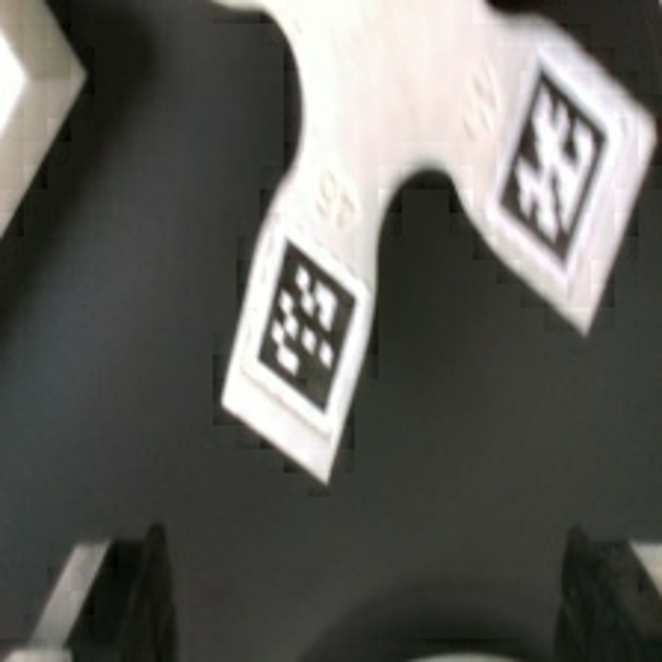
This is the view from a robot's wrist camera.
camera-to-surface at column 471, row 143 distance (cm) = 11.0
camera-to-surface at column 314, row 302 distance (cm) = 11.6
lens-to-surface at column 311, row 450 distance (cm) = 12.3
